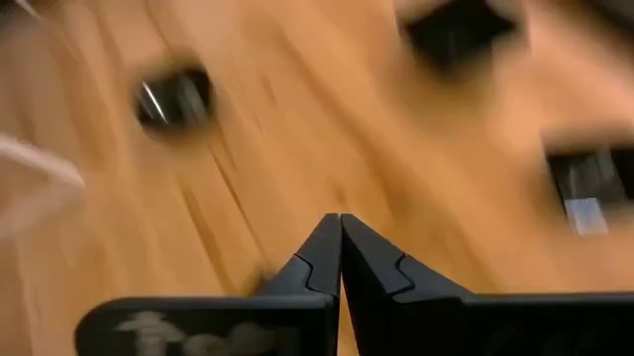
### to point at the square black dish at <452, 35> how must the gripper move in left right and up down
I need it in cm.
About 12.0 cm to the right and 7.4 cm up.

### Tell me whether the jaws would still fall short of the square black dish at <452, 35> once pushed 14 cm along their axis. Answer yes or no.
Yes

